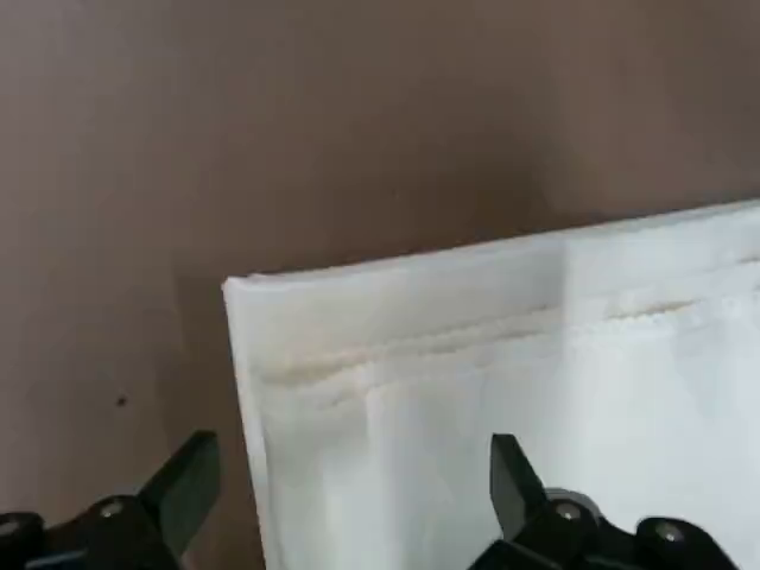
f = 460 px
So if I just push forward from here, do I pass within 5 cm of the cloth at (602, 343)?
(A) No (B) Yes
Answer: A
